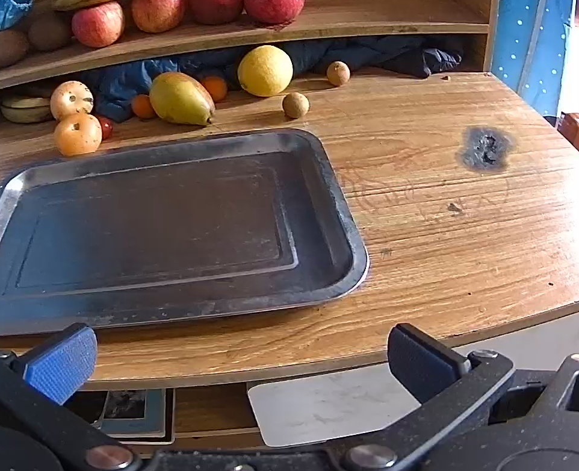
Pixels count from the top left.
Check which of pixel (555,264) and pixel (344,173) is farther from the camera. pixel (344,173)
how far past pixel (285,361) is pixel (283,194), depth-wise
I need it in inches. 4.1
how far away is pixel (496,187) from the camera in this shot
I need it in inches. 13.8
What depth does the camera see pixel (355,26) at? I need it in inches. 18.2
What's the distance to pixel (265,182) from the camera position? I need it in inches. 14.4
